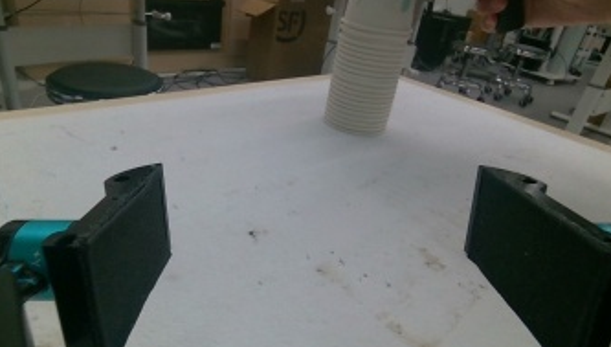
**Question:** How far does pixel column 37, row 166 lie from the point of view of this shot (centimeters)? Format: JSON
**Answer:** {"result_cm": 28.2}

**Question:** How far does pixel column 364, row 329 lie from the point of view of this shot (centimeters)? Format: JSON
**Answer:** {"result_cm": 19.9}

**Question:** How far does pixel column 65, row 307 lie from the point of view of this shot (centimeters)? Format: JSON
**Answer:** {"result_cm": 6.3}

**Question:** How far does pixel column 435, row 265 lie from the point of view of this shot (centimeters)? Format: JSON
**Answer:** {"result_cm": 25.7}

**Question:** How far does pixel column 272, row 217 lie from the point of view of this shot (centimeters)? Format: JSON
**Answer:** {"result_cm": 27.3}

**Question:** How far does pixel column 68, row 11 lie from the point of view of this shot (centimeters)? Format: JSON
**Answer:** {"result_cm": 192.8}

